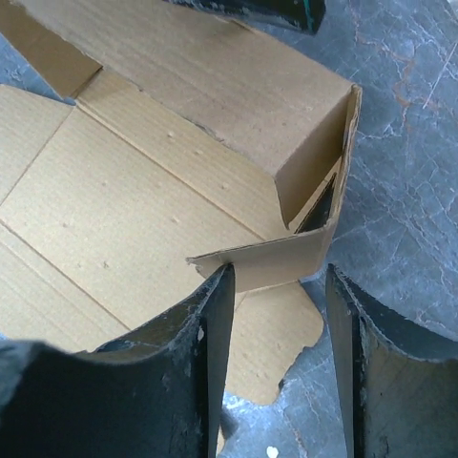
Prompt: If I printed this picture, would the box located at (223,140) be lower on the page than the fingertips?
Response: no

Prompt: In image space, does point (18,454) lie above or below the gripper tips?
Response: below

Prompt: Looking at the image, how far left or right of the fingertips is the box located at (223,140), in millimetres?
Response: left: 19 millimetres

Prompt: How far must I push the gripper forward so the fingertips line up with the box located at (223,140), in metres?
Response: about 0.026 metres

